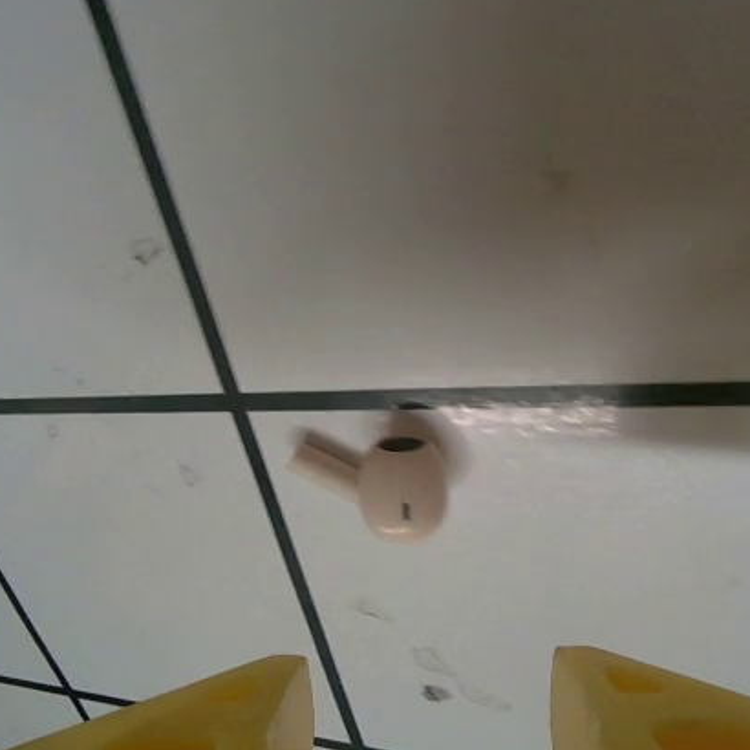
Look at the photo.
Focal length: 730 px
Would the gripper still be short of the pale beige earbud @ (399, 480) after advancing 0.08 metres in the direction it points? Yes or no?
No.
